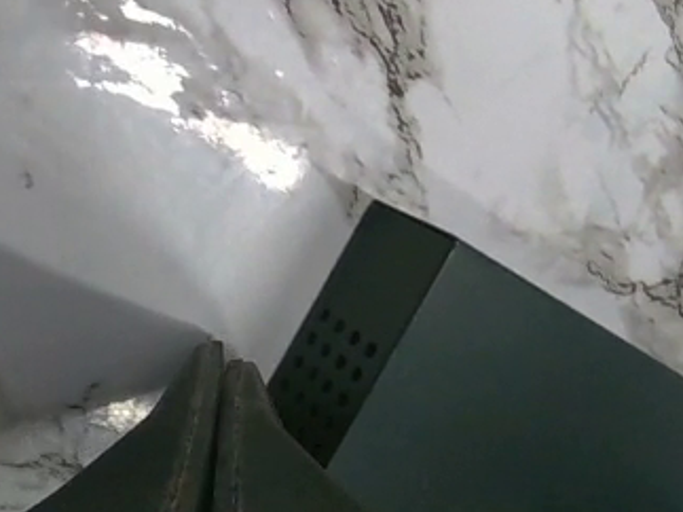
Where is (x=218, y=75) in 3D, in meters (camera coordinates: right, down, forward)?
(-0.020, -0.029, 0.133)

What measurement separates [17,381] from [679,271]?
164mm

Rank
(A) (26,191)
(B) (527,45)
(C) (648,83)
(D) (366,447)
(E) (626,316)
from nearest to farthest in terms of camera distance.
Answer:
(A) (26,191), (D) (366,447), (B) (527,45), (C) (648,83), (E) (626,316)

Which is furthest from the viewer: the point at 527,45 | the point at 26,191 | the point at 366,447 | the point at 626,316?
the point at 626,316

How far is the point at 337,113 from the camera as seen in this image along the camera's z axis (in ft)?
0.482

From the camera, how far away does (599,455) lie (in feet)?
0.593

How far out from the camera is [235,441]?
4.00 inches

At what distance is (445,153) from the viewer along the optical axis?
0.535ft

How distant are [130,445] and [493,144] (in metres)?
0.100

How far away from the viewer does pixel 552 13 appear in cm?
16.6

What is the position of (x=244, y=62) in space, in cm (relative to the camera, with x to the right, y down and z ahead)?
(-1.6, -3.1, 13.5)

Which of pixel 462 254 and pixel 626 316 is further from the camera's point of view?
pixel 626 316

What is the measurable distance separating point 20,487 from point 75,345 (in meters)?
0.028

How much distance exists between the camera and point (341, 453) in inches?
5.49

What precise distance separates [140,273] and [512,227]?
0.083m

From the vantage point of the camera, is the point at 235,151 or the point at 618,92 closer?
the point at 235,151

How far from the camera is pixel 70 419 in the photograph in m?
0.139

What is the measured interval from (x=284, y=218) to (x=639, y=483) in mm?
107

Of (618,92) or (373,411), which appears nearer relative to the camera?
(373,411)

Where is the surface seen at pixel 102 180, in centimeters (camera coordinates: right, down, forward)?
(-3.8, -1.2, 12.8)

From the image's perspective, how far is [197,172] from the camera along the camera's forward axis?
136 millimetres

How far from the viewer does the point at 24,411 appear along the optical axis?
0.133 metres
